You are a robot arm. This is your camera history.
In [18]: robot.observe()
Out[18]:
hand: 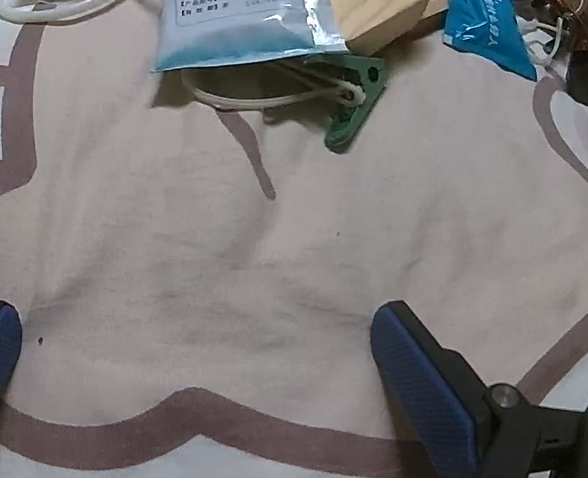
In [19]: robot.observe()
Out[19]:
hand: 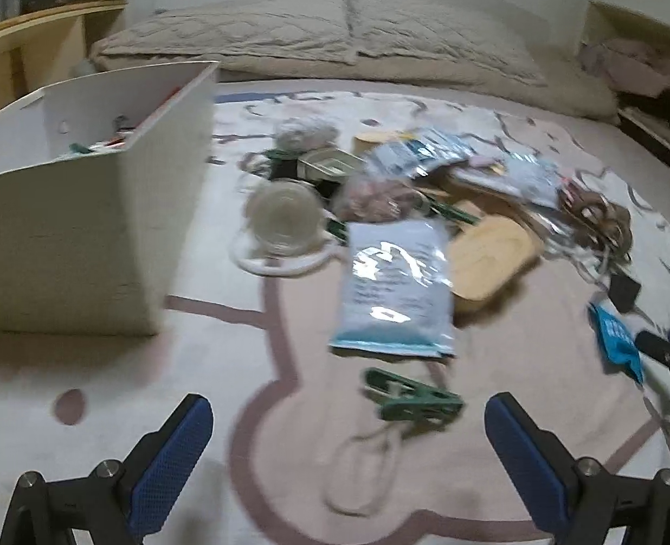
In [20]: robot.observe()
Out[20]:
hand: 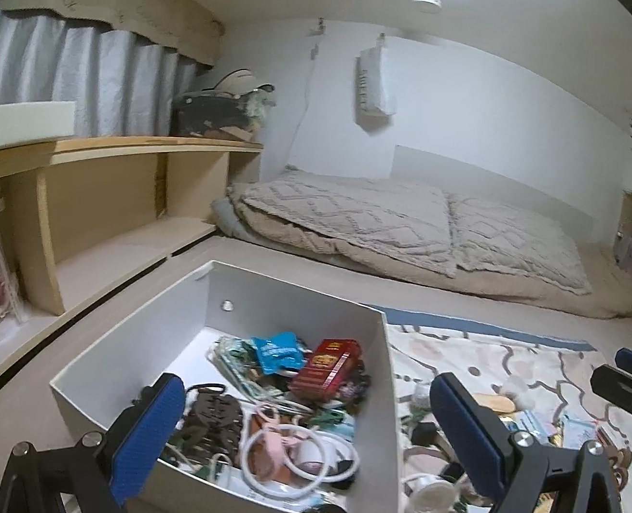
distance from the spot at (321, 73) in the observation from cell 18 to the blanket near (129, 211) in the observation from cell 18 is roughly 8.3 cm
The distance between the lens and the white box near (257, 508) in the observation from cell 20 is 12.0 cm.
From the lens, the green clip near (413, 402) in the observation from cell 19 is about 14.1 cm away.
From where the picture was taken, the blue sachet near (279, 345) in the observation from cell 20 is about 37.7 cm away.
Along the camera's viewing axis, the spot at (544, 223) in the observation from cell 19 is 25.5 cm out.
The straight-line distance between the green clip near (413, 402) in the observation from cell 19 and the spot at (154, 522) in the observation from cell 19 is 11.8 cm.
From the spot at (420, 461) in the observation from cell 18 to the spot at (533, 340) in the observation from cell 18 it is 5.6 cm.
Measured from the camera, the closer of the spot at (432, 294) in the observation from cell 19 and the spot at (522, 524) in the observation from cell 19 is the spot at (522, 524) in the observation from cell 19.
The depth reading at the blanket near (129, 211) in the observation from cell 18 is 11.1 cm.
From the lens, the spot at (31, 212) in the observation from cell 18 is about 10.2 cm away.
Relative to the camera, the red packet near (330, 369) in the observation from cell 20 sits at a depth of 32.2 cm.
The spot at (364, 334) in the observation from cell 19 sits 17.9 cm from the camera.
